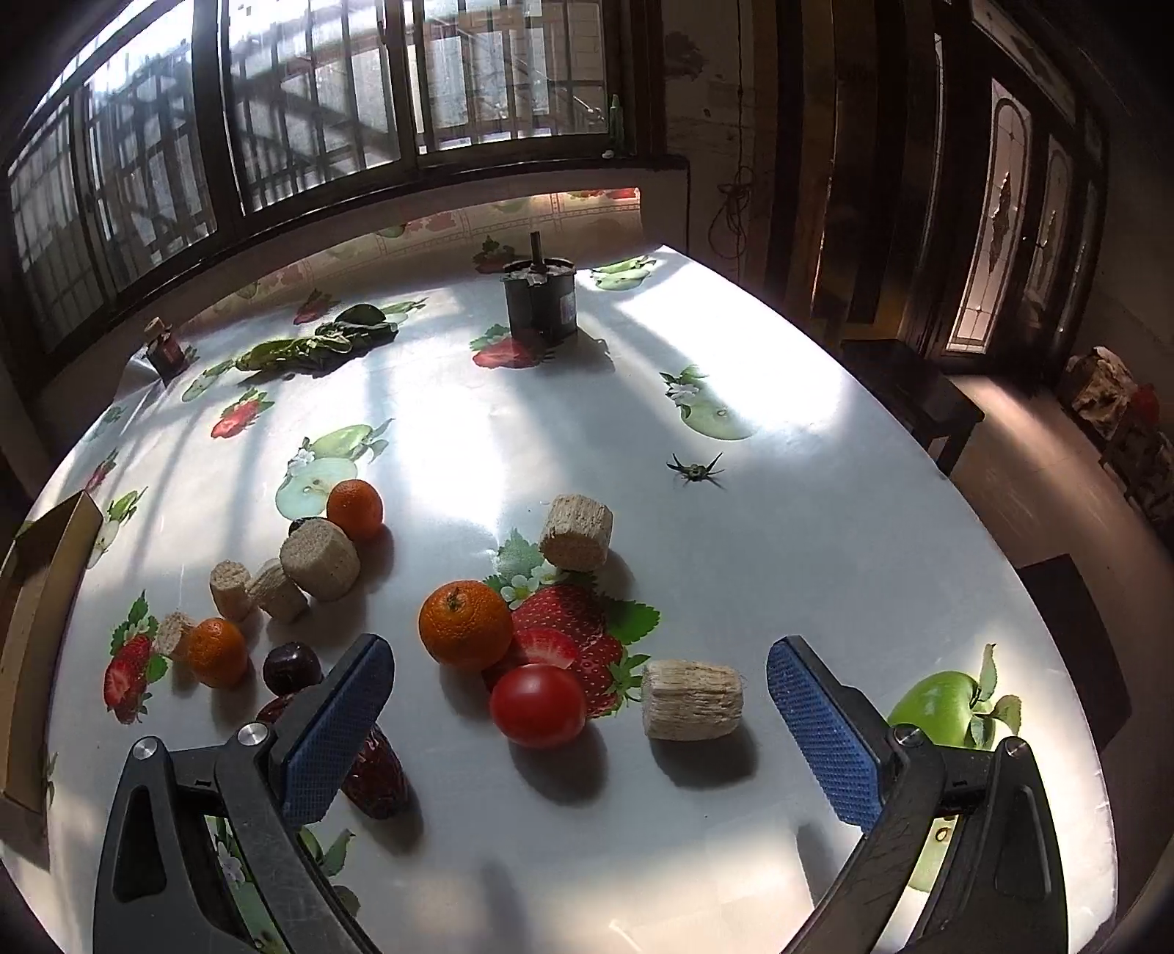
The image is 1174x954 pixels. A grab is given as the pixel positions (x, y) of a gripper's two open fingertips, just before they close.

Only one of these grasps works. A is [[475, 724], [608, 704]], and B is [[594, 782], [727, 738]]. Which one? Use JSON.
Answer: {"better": "A", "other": "misses"}

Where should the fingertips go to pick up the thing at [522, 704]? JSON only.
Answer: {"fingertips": [[472, 743], [609, 685]]}

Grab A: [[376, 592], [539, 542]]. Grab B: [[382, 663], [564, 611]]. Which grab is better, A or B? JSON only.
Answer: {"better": "B", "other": "misses"}

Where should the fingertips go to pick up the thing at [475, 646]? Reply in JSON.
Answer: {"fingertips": [[409, 671], [533, 605]]}

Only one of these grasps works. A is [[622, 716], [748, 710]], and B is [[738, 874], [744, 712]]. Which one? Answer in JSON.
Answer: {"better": "A", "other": "finger_hits_object"}

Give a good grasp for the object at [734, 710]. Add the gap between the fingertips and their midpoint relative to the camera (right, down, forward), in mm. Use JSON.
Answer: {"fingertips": [[684, 652], [687, 773]], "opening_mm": 47, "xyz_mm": [37, 72, 144]}

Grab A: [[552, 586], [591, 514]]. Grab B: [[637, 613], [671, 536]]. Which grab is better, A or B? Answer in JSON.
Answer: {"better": "A", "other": "misses"}

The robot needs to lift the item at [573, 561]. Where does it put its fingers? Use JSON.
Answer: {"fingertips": [[527, 539], [635, 558]]}

